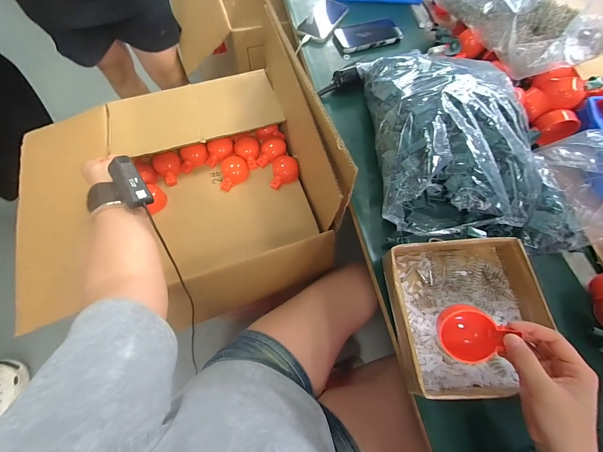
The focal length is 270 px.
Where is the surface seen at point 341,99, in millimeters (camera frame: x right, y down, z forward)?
(86, -268, 575)

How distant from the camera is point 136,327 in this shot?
0.802 ft

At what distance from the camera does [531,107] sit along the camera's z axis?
0.508 meters

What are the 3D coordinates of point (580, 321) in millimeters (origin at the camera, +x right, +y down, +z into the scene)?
(396, 135, 383)

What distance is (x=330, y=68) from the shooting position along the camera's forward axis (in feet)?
2.004

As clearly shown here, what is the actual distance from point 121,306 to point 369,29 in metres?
0.729

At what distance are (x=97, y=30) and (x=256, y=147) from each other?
569 mm

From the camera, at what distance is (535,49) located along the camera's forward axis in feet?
1.505

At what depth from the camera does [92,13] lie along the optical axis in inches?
27.44

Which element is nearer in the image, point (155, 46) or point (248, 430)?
point (248, 430)

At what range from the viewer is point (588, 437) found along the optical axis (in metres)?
0.246

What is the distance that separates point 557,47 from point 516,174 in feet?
0.916

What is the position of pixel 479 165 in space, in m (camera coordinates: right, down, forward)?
(0.265, -0.090, 0.402)

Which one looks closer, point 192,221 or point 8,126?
point 192,221

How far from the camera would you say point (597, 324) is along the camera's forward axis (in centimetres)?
37.7

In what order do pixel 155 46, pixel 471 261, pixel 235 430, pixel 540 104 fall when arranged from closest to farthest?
1. pixel 235 430
2. pixel 471 261
3. pixel 540 104
4. pixel 155 46

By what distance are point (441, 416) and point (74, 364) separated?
1.303 ft

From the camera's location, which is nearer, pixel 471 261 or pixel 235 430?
pixel 235 430

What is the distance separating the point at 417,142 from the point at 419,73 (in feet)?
0.408

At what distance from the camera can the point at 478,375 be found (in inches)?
13.36

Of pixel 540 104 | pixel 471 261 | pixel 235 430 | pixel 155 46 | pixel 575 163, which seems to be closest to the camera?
pixel 235 430

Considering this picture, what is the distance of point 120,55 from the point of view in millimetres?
935

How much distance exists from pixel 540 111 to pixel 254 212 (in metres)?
0.591
